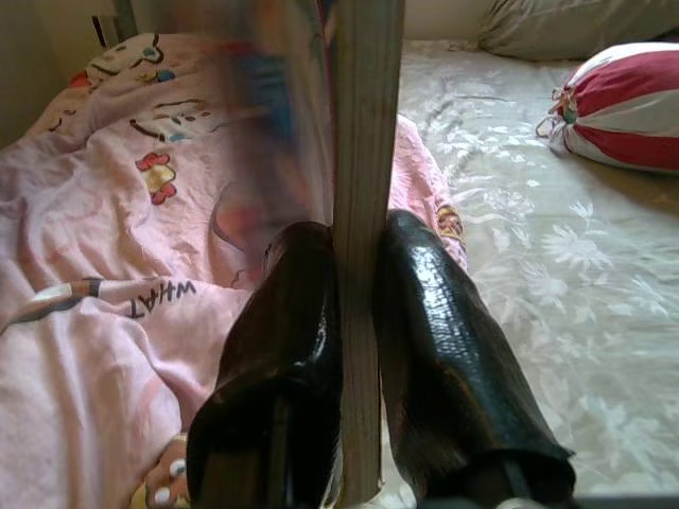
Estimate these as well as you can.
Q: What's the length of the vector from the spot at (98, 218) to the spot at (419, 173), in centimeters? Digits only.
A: 49.4
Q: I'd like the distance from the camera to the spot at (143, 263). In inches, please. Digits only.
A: 20.5
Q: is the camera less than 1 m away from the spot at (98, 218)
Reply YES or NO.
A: YES
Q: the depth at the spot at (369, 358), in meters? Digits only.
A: 0.101
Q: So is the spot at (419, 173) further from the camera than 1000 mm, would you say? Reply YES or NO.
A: NO
